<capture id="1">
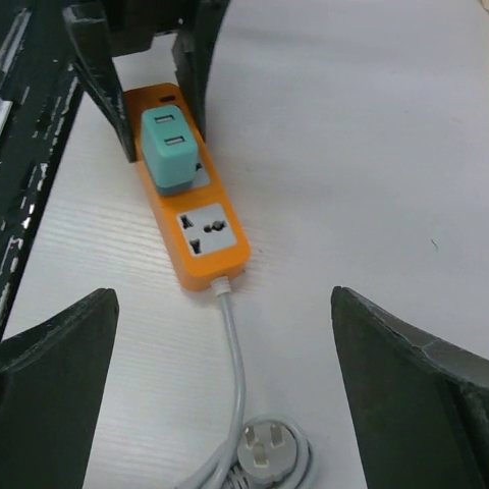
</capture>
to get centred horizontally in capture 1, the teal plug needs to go right.
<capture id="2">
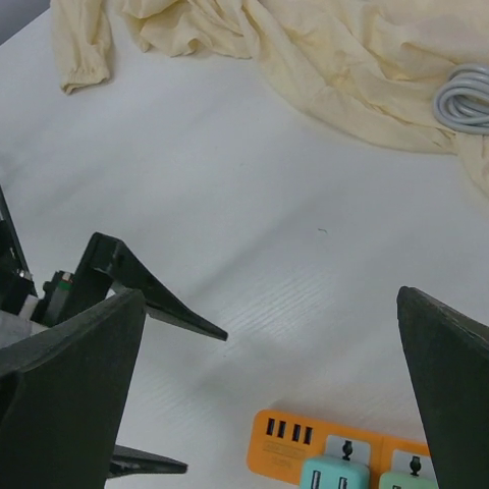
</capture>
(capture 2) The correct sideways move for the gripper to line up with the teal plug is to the right.
